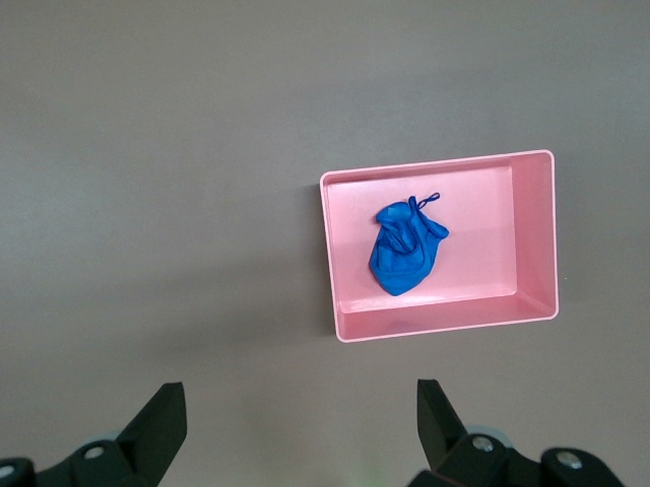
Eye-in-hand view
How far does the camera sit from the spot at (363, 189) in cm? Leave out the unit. 62.3
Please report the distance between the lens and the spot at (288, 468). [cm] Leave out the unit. 68.6
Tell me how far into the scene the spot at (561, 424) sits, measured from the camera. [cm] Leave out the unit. 68.2
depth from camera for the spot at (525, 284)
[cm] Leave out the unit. 62.6
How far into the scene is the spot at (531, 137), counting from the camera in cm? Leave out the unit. 61.6
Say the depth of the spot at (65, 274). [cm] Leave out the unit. 63.4
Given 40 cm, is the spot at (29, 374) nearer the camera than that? Nope
